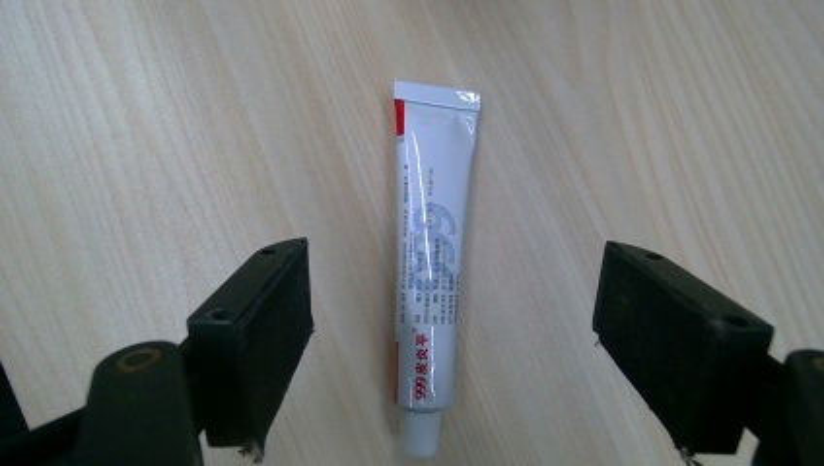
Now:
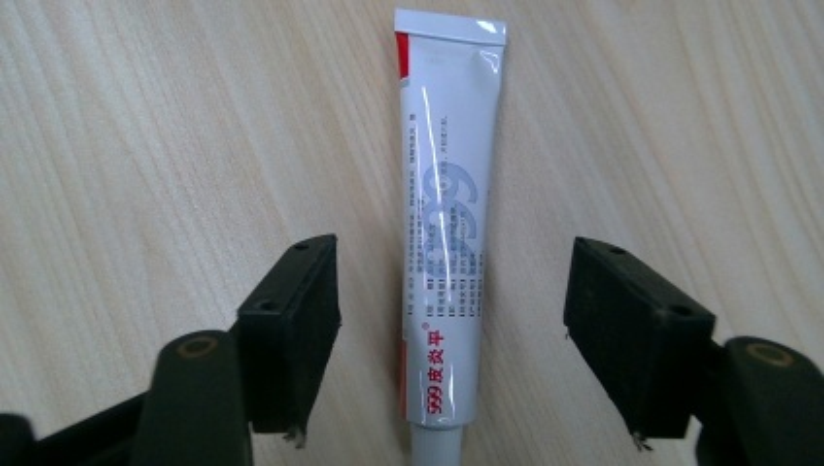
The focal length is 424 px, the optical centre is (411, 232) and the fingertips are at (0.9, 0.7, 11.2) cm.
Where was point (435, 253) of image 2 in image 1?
[422, 274]
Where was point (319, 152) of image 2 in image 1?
[330, 190]
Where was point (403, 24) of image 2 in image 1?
[400, 93]
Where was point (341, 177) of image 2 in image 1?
[347, 211]
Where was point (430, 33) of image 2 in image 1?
[421, 101]
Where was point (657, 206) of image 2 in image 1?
[596, 239]
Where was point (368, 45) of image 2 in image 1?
[371, 106]
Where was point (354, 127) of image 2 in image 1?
[358, 171]
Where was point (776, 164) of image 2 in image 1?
[686, 207]
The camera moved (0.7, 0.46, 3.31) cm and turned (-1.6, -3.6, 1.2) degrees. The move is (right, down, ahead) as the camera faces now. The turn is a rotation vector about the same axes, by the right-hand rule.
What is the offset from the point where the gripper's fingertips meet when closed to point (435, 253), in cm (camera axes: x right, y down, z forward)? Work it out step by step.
In image 1: (422, 274)
Lens distortion: small
Corrected for the turn = (422, 274) rotated by (1.6, 3.6, -1.2) degrees = (449, 262)
Shift in x = 449 − 435 = 14 px
Pixels from centre = 449 − 411 = 38 px
Depth = (focal length × move right − pixels from centre × move ahead) ÷ shift = (424 × 0.7 − 38 × 3.31) ÷ 14 = (296.8 − 125.78) ÷ 14 = 171.02 ÷ 14 = 12.2 cm
Right of the camera = (x − centre x) × depth ÷ focal length = (435 − 411) × 12.2 ÷ 424 = 0.7 cm
Down from the camera = (y − centre y) × depth ÷ focal length = (253 − 232) × 12.2 ÷ 424 = 0.6 cm
Offset = (right, down, depth) − fingertips = (0.7, 0.6, 12.2) − (0.9, 0.7, 11.2) = (-0.2, -0.1, 1.0) cm
Is that point where the fingertips would close? maybe
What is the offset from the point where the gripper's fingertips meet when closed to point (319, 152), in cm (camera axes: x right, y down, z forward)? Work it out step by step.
In image 1: (330, 190)
Lens distortion: small
Corrected for the turn = (330, 190) rotated by (1.6, 3.6, -1.2) degrees = (356, 180)
Shift in x = 356 − 319 = 37 px
Pixels from centre = 356 − 411 = -55 px
Depth = (focal length × move right − pixels from centre × move ahead) ÷ shift = (424 × 0.7 − (-55) × 3.31) ÷ 37 = (296.8 − (-182.05)) ÷ 37 = 478.85 ÷ 37 = 12.9 cm
Right of the camera = (x − centre x) × depth ÷ focal length = (319 − 411) × 12.9 ÷ 424 = -2.8 cm
Down from the camera = (y − centre y) × depth ÷ focal length = (152 − 232) × 12.9 ÷ 424 = -2.4 cm
Offset = (right, down, depth) − fingertips = (-2.8, -2.4, 12.9) − (0.9, 0.7, 11.2) = (-3.7, -3.1, 1.7) cm
Is that point where the fingertips would close? no
